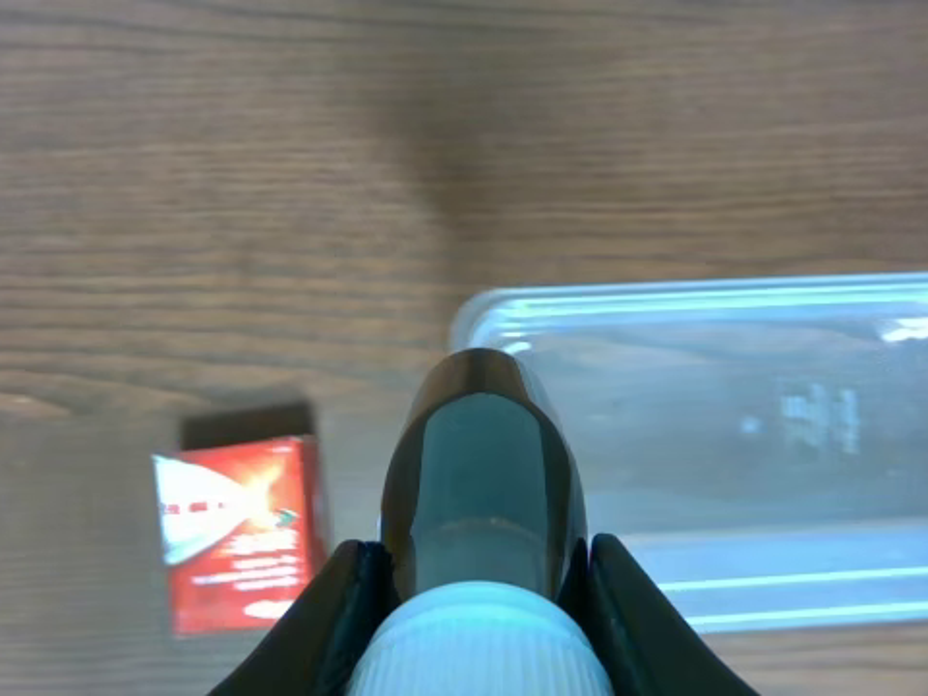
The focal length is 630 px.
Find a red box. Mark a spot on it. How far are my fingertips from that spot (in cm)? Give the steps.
Where the fingertips would meet: pixel (456, 571), depth ≈ 9.5 cm
Red box: pixel (236, 492), depth ≈ 29.3 cm
Forward = object depth - fingertip depth = 29.3 - 9.5 = 19.8 cm
Right of the fingertips ≈ -10.5 cm
Down from the fingertips ≈ 3.3 cm
Total distance = √(forward² + right² + down²) = √(19.8² + (-10.5)² + 3.3²) = 22.7 cm
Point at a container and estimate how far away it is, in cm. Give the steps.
Location: (816, 422)
Edges: (762, 281), (775, 627)
Span in the image = √((775 - 762)² + (627 - 281)²) = 346 px
Real span ≈ 18.7 cm
Distance from the camera = focal length · real span / span in the image = 630 · 18.7 / 346 = 34.0 cm
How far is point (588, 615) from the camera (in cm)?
8.2
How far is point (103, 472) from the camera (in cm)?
32.6
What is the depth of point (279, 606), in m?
0.291
